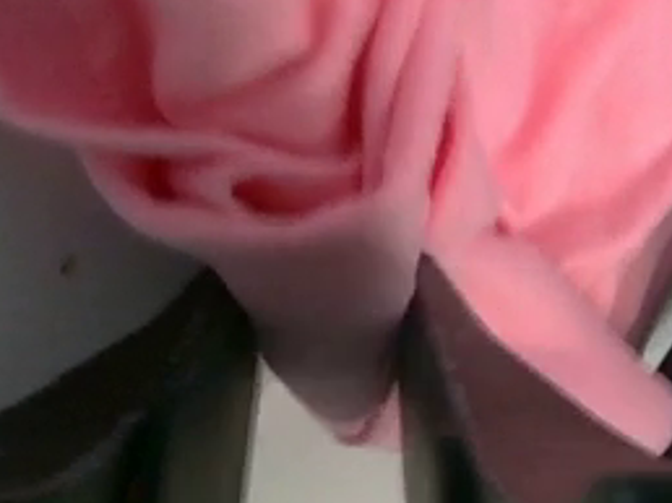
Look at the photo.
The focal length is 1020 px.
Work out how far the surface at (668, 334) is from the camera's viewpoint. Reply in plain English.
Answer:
The depth is 11.0 inches.
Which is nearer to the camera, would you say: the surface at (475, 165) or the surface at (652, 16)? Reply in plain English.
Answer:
The nearer one is the surface at (475, 165).
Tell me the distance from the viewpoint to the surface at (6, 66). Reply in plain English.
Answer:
About 4.2 inches from the camera.
